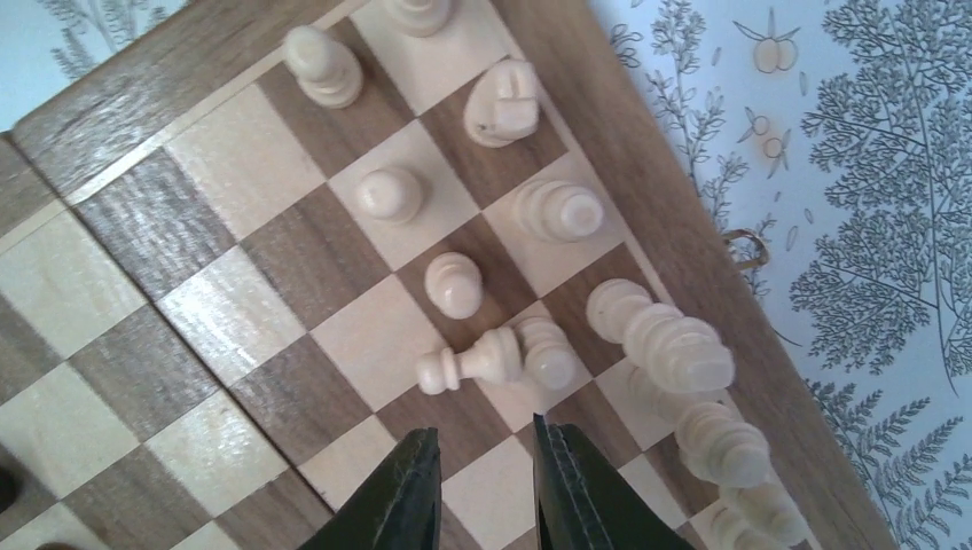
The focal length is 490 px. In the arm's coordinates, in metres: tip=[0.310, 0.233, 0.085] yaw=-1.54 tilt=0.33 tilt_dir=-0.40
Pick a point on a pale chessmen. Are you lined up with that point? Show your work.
Pale chessmen: at (491, 361)
Where the gripper would land: (479, 386)
Error right in the picture ≈ 0.003 m
Error up in the picture ≈ 0.007 m
Picture right, in the arm's axes = (cos(yaw), sin(yaw)) = (cos(-1.54), sin(-1.54)) = (0.031, -1.000)
Picture up, in the arm's axes = (-sin(yaw), cos(yaw)) = (1.000, 0.031)
Move = error right × picture right + error up × picture up = 0.003 × (0.031, -1.000) + 0.007 × (1.000, 0.031) = (0.007, -0.003) m
New position = tip + move = (0.310, 0.233) + (0.007, -0.003) = (0.317, 0.230) m
Distance to move = √(0.007² + (-0.003)²) = 0.008 m
Lined up (within 0.02 m)? 0.008 < 0.02, so yes
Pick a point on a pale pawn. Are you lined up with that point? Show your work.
Pale pawn: at (558, 209)
Where the gripper would land: (479, 386)
Error right in the picture ≈ 0.014 m
Error up in the picture ≈ 0.048 m
Picture right, in the arm's axes = (cos(yaw), sin(yaw)) = (cos(-1.54), sin(-1.54)) = (0.031, -1.000)
Picture up, in the arm's axes = (-sin(yaw), cos(yaw)) = (1.000, 0.031)
Move = error right × picture right + error up × picture up = 0.014 × (0.031, -1.000) + 0.048 × (1.000, 0.031) = (0.048, -0.013) m
New position = tip + move = (0.310, 0.233) + (0.048, -0.013) = (0.358, 0.220) m
Distance to move = √(0.048² + (-0.013)²) = 0.050 m
Lined up (within 0.02 m)? 0.050 ≥ 0.02, so no
